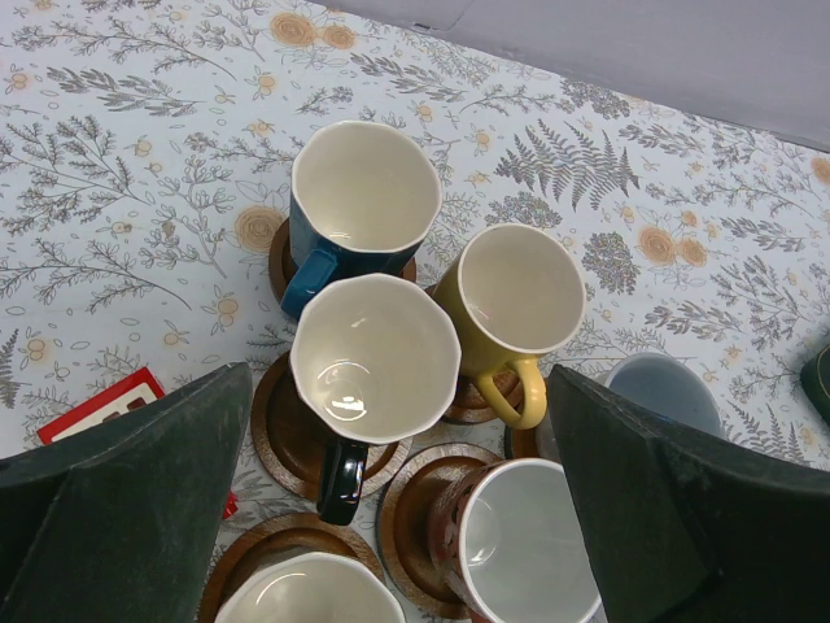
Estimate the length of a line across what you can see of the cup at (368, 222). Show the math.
Actual size ≈ 7.5 cm
Endpoints: (289, 216), (428, 227)
Size in pixels = √((428 - 289)² + (227 - 216)²) = 139 px
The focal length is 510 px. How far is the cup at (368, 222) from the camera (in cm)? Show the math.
Distance = focal length × actual size / size in pixels = 510 × 7.5 / 139 = 27.5 cm
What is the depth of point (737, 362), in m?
0.456
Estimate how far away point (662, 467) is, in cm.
8.5
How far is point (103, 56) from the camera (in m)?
0.393
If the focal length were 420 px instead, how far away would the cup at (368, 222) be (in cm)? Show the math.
Distance = focal length × actual size / size in pixels = 420 × 7.5 / 139 = 22.7 cm
